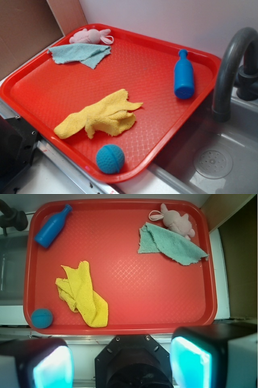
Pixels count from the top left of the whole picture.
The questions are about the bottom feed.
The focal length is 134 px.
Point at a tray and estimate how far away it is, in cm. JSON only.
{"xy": [133, 295], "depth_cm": 29.5}
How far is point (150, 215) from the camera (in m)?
0.310
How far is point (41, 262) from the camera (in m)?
0.296
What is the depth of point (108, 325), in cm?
28.3
